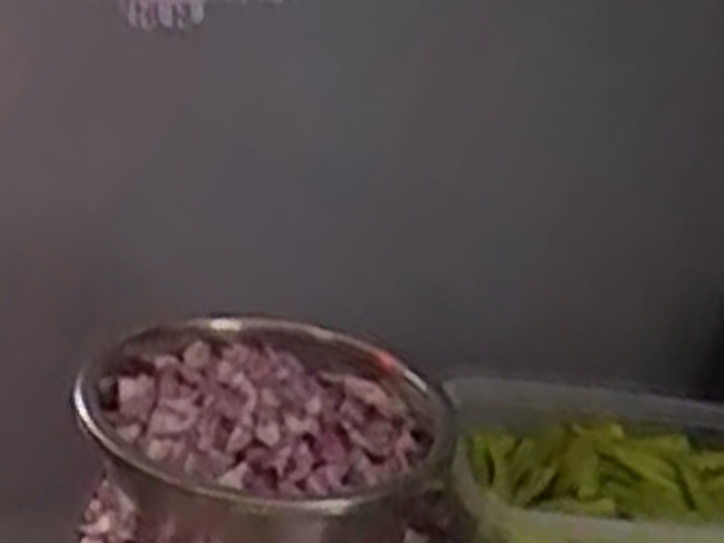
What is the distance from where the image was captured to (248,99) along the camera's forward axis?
1.493m

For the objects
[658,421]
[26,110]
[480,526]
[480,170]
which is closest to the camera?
[480,526]

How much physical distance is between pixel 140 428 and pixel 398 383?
0.193 meters

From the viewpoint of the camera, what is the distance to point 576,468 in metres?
1.098

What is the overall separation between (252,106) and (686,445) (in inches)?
24.88

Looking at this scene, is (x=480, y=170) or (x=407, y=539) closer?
(x=407, y=539)

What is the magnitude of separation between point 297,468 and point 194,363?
164mm

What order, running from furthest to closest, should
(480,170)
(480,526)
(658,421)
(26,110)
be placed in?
(480,170) > (26,110) > (658,421) > (480,526)

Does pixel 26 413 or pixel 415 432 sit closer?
pixel 415 432

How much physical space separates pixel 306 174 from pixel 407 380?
665 mm

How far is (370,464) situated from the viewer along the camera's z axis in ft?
2.987

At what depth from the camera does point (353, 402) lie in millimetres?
989

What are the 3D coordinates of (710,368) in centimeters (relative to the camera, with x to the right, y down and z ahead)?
(30.4, 8.5, 125.4)

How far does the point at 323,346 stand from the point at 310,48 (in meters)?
0.540

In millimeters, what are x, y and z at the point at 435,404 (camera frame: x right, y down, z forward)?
(51, 93, 997)

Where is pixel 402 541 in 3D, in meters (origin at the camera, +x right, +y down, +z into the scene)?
(0.029, 0.191, 1.000)

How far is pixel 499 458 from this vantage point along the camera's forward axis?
110.5 cm

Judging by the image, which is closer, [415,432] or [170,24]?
[415,432]

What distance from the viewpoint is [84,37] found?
1243 mm

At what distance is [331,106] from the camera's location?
1574 millimetres

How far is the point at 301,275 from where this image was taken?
1.629m

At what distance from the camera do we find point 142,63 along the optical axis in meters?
1.241

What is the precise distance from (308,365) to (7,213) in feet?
1.409
